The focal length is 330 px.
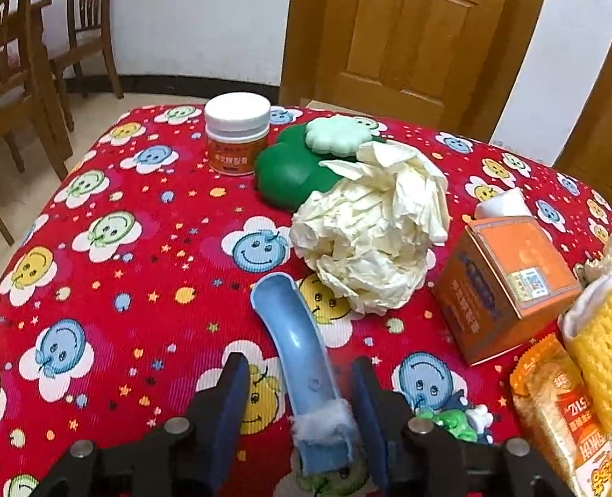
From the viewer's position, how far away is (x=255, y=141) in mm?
189

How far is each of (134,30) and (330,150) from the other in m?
1.824

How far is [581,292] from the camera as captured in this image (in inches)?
3.99

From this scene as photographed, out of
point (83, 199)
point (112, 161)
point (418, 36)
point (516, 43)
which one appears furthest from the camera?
point (418, 36)

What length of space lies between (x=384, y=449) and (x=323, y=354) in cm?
5.1

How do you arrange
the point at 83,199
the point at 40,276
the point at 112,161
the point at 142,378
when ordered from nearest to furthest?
the point at 142,378 < the point at 40,276 < the point at 83,199 < the point at 112,161

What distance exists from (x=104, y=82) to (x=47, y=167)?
2.533 feet

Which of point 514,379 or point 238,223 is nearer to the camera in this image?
point 514,379

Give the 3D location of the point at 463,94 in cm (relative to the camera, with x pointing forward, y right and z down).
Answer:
(133.0, 74.6, -75.1)

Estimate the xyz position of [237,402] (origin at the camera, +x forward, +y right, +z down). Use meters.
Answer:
(0.092, -0.021, 0.047)

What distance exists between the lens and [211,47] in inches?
52.68

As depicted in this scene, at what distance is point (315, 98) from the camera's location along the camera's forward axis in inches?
63.43

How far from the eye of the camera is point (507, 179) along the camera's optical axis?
24.5 cm

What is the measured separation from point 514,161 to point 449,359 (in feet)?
0.825

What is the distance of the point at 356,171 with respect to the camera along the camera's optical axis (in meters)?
0.122

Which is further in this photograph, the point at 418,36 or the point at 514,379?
the point at 418,36

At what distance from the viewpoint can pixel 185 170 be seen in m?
0.199

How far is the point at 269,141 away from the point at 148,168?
87 mm

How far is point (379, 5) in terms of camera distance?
117.6 centimetres

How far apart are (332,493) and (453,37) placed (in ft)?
5.372

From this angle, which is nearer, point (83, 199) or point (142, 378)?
point (142, 378)

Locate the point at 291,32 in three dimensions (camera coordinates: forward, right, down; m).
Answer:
(1.197, -0.060, -0.928)

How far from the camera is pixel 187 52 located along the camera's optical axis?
1.374m
